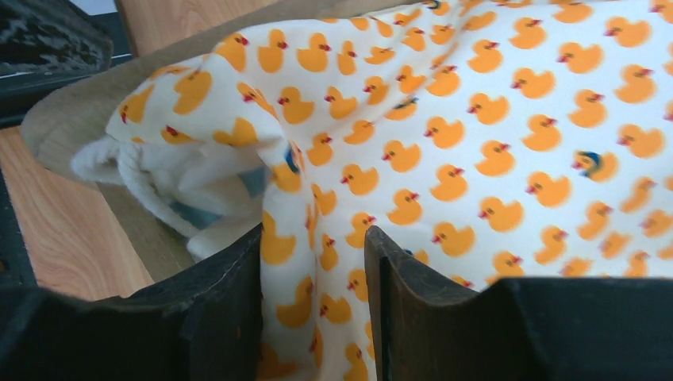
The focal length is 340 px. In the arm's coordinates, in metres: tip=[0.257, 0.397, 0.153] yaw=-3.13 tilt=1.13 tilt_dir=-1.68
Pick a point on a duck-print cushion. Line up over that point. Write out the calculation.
Duck-print cushion: at (459, 123)
Spot straight below the gripper: (318, 230)
Gap right in the picture ≈ 0.059 m
Gap up in the picture ≈ 0.046 m
Picture right, in the arm's axes = (cos(yaw), sin(yaw)) = (cos(-3.13), sin(-3.13)) = (-1.000, -0.012)
Picture up, in the arm's axes = (-sin(yaw), cos(yaw)) = (0.012, -1.000)
Move = gap right × picture right + gap up × picture up = 0.059 × (-1.000, -0.012) + 0.046 × (0.012, -1.000) = (-0.058, -0.047) m
Target = tip + move = (0.257, 0.397) + (-0.058, -0.047) = (0.199, 0.350) m
Length of the move = √((-0.058)² + (-0.047)²) = 0.075 m
Lined up before moving (within 0.02 m)? 0.075 ≥ 0.02, so no
